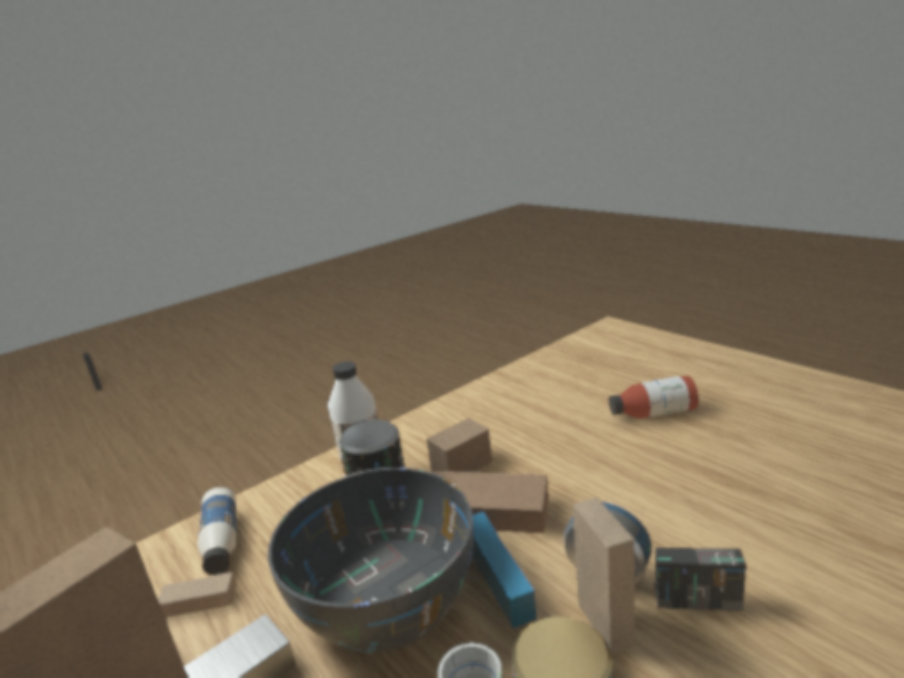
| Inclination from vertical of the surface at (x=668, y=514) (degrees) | 90 |
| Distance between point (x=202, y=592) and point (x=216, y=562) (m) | 0.040 |
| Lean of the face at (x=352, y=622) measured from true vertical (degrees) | 8 |
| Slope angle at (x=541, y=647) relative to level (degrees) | 0 |
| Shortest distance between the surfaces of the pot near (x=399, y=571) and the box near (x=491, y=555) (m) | 0.010 |
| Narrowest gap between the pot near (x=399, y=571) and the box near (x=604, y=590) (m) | 0.099 |
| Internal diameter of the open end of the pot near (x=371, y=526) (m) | 0.200 |
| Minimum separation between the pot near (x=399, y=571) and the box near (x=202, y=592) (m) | 0.077 |
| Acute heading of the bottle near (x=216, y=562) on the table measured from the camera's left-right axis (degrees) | 73 |
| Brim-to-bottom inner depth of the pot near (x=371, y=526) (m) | 0.082 |
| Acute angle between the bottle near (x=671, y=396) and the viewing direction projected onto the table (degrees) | 86 |
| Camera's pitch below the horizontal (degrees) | 22 |
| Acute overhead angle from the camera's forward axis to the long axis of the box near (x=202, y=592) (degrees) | 85 |
